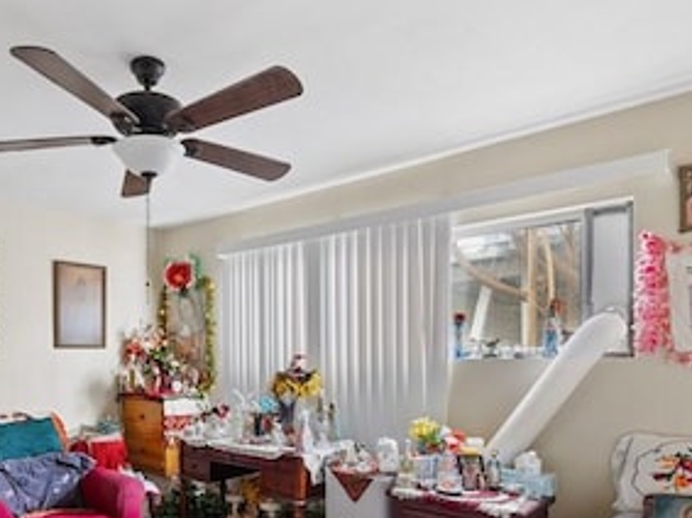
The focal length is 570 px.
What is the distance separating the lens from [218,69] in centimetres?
226

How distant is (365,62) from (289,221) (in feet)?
6.13

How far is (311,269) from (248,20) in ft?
6.98

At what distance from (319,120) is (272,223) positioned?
144 centimetres

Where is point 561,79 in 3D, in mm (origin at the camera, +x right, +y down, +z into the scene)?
(799, -674, 2698)

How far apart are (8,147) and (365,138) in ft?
5.76

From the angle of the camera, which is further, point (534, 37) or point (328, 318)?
point (328, 318)

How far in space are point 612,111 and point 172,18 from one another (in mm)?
2077

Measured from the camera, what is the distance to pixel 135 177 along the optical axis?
227cm

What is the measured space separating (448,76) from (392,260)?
1246 millimetres

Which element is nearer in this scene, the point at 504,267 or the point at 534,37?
the point at 534,37

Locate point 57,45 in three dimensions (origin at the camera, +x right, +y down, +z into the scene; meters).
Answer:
(-1.03, -0.74, 1.97)

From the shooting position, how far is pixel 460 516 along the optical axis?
259 centimetres

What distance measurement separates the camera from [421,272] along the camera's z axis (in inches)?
136

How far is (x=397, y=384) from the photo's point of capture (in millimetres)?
3455

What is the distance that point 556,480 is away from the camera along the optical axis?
9.61 ft

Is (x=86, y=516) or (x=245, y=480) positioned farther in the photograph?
(x=245, y=480)

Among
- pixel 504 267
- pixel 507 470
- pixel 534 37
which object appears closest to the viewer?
pixel 534 37

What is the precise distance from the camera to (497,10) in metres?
2.16

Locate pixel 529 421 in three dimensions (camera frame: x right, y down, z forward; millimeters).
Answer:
(821, 798, 2842)

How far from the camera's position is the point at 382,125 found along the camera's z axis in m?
3.01

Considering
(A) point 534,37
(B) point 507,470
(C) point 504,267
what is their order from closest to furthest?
(A) point 534,37 < (B) point 507,470 < (C) point 504,267

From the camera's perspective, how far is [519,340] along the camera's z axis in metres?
3.28
